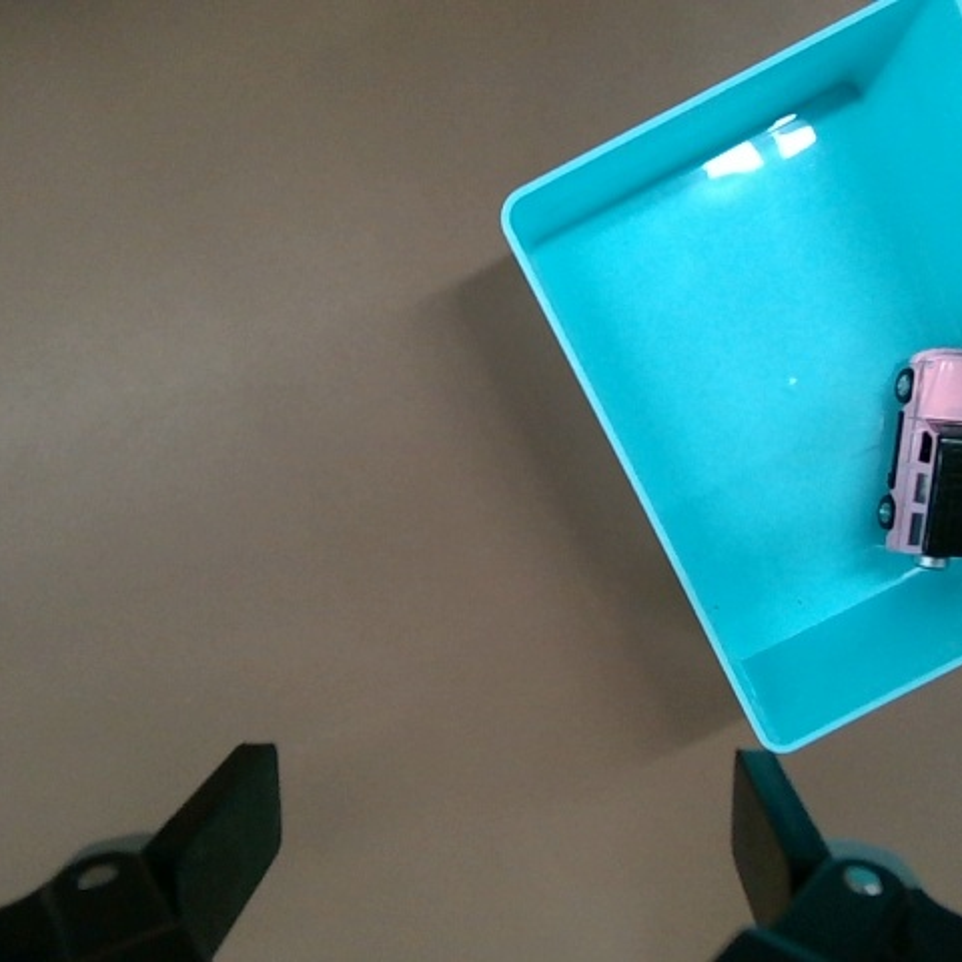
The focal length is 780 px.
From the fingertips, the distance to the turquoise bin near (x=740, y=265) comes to 13 inches.
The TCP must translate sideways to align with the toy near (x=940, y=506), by 8 inches to the right.
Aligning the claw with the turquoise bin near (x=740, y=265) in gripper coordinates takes 4 inches to the right and 6 inches up.
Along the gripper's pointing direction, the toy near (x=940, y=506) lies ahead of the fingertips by 10 inches.
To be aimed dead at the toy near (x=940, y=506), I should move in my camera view up.
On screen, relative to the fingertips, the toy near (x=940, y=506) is higher.
